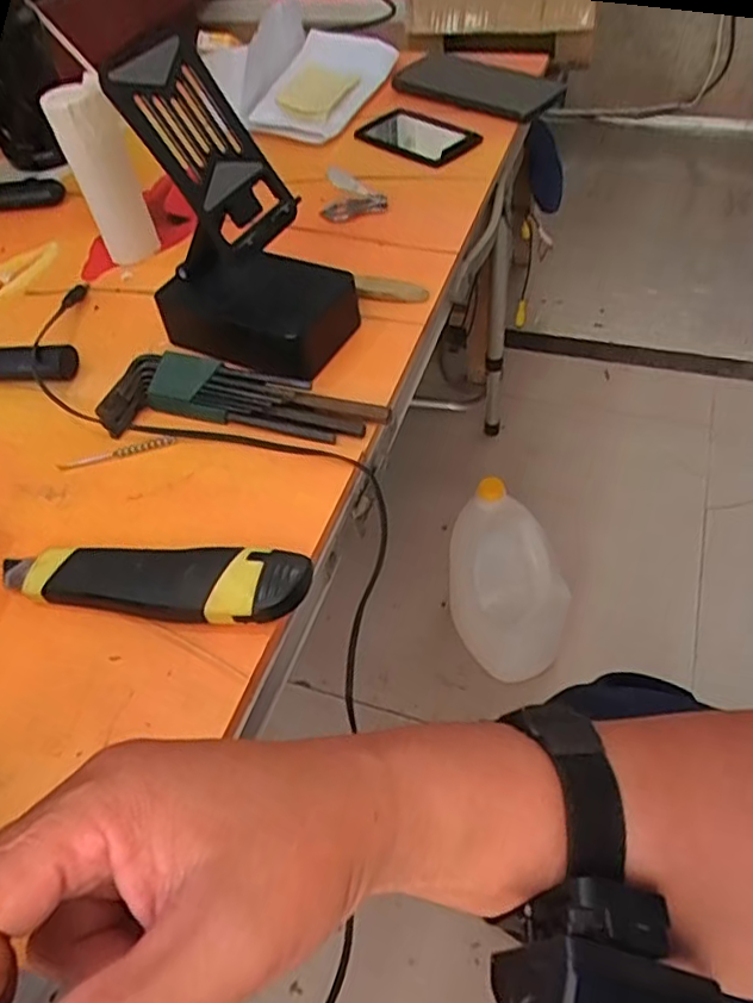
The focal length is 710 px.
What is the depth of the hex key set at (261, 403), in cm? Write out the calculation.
Opposite edges: (98, 403), (390, 410)
True span ~ 18.0 cm
Span in the image = sqrt((390 - 98)**2 + (410 - 403)**2) = 292 px
Depth = focal length * true span / span in the image = 710 * 18.0 / 292 = 43.8 cm
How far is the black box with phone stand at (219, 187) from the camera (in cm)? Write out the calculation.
Opposite edges: (103, 64), (311, 381)
True span ~ 23.1 cm
Span in the image = sqrt((311 - 103)**2 + (381 - 64)**2) = 379 px
Depth = focal length * true span / span in the image = 710 * 23.1 / 379 = 43.3 cm
